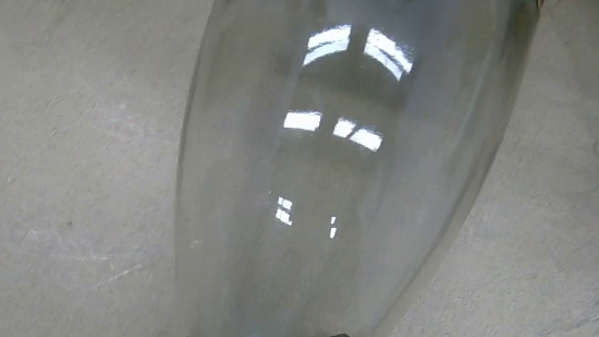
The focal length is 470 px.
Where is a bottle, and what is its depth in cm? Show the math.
Position in the image: (362, 61)
Edges: (177, 187), (440, 250)
Apparent size = √((440 − 177)² + (250 − 187)²) = 270 px
Physical size ≈ 9.3 cm
Depth = focal length × physical size ÷ apparent size = 470 × 9.3 ÷ 270 = 16.2 cm
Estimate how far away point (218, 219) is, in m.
0.158
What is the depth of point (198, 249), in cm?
15.8
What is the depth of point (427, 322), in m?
0.158
